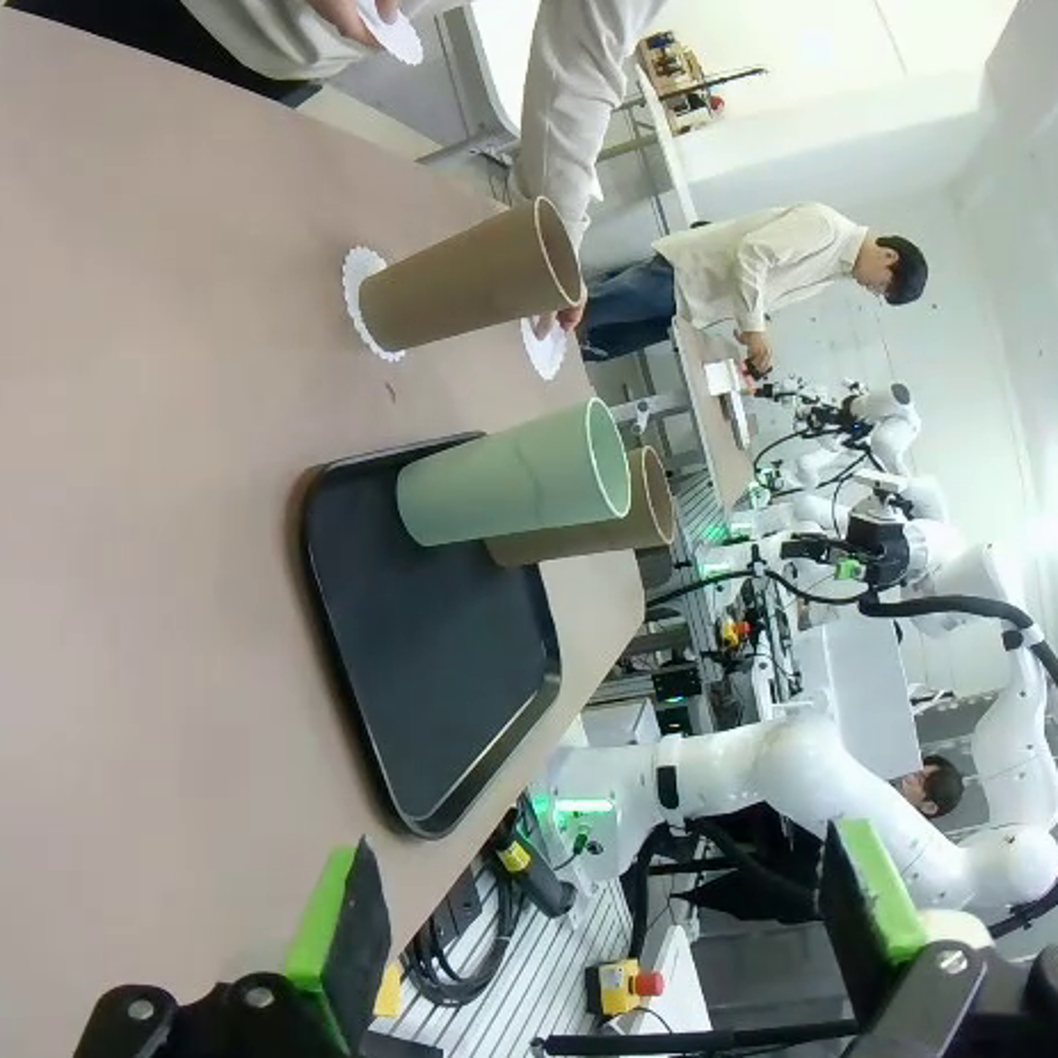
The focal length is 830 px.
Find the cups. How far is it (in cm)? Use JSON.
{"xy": [467, 277], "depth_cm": 57.1}
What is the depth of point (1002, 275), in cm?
435.1
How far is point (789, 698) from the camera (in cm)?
282.2
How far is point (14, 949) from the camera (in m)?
0.24
